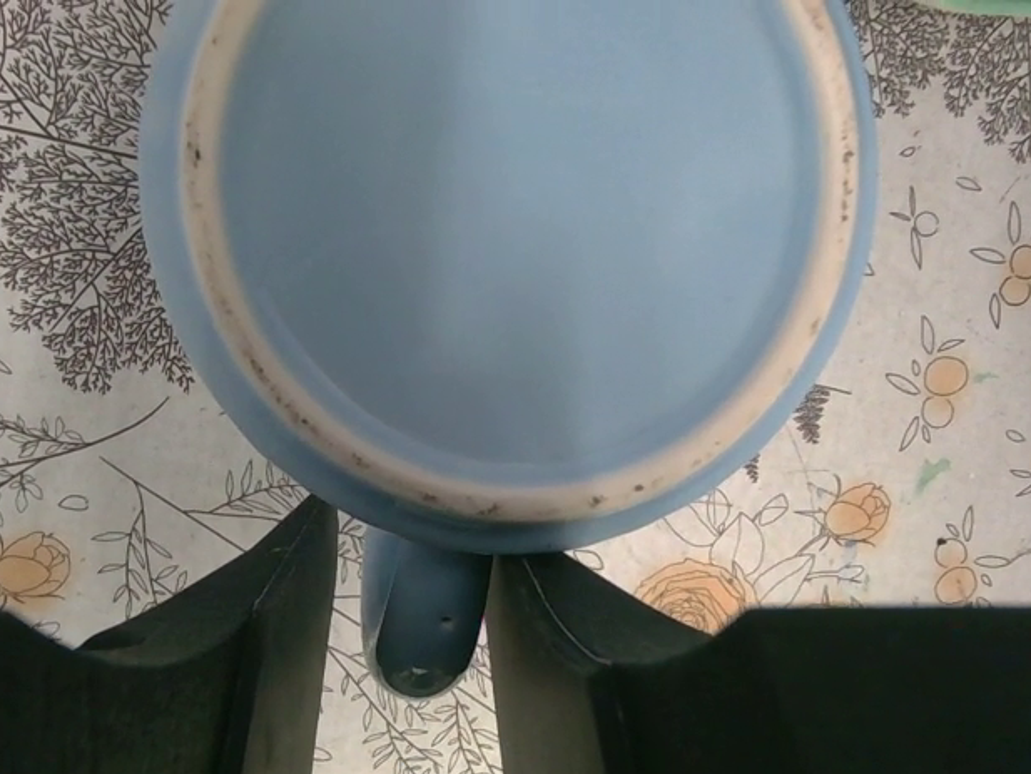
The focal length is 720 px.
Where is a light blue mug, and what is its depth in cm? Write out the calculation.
Pixel: (508, 208)
Edges: (186, 347), (829, 347)
Size in pixels = 829 - 186 = 643 px
Physical size ≈ 8.9 cm
Distance = focal length * physical size / size in pixels = 720 * 8.9 / 643 = 10.0 cm
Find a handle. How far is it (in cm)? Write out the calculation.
Pixel: (425, 584)
Edges: (363, 606), (478, 631)
Size in pixels = sqrt((478 - 363)^2 + (631 - 606)^2) = 118 px
Physical size ≈ 1.9 cm
Distance = focal length * physical size / size in pixels = 720 * 1.9 / 118 = 11.6 cm
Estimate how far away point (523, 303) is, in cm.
9.6
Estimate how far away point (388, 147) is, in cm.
9.2
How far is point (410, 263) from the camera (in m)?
0.094
